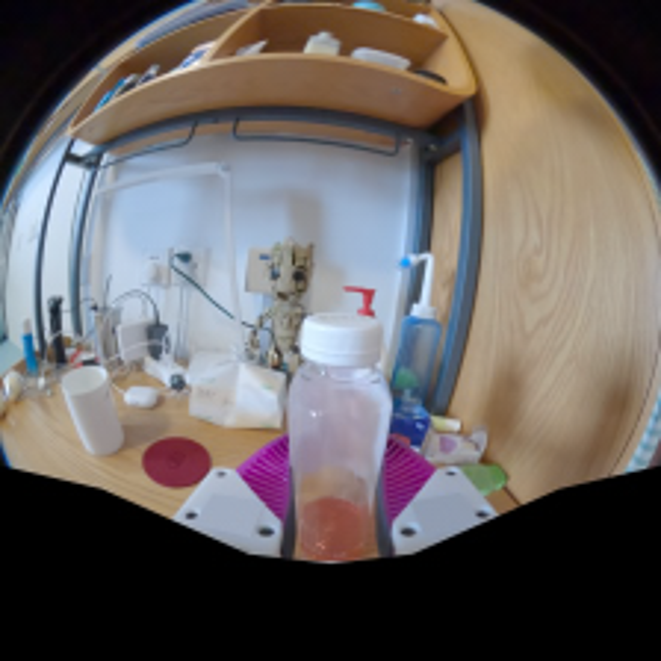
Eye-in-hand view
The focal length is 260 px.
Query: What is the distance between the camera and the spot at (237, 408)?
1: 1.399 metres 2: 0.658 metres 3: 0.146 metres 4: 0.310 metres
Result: 4
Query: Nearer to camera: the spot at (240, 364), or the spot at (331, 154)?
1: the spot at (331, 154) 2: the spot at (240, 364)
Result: 2
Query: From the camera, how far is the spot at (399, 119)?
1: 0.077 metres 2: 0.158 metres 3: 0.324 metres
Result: 3
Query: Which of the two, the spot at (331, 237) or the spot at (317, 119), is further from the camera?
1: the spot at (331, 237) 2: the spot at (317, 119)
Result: 1
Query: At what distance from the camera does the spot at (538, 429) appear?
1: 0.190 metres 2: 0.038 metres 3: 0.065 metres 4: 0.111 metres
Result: 1
